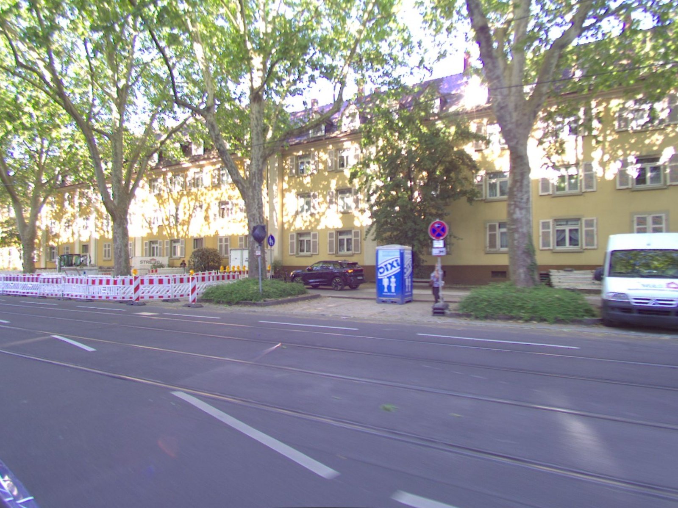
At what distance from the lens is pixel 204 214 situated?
118 feet

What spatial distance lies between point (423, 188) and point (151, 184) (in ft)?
88.7

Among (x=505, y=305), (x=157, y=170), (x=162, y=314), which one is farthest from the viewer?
(x=157, y=170)

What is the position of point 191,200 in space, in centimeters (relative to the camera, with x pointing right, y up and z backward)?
(-1299, 456, -3676)

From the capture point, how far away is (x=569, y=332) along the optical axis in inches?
382

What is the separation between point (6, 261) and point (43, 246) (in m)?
9.79

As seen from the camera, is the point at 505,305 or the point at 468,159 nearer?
the point at 505,305

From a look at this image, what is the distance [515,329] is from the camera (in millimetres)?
9983

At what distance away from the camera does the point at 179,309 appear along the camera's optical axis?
1548cm

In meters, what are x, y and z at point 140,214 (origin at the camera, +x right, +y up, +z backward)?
(-19.16, 3.69, -40.18)

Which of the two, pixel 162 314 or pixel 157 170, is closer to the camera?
pixel 162 314

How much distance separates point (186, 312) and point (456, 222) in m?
17.3

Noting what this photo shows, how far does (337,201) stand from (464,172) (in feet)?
29.4

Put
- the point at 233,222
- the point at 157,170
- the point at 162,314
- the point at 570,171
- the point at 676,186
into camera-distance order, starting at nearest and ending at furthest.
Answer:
the point at 162,314 < the point at 676,186 < the point at 570,171 < the point at 233,222 < the point at 157,170

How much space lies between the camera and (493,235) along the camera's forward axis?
24.7 meters

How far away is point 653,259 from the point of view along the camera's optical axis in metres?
11.4

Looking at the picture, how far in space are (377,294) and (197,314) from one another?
9.22 metres

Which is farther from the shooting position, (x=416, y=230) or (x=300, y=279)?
(x=416, y=230)

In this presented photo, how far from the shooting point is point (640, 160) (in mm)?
23133

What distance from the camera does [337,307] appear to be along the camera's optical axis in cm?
1594

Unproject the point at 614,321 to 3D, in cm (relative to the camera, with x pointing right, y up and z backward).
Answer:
(673, -159, -1058)

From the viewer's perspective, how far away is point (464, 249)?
25490 mm

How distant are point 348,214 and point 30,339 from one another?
2258 centimetres
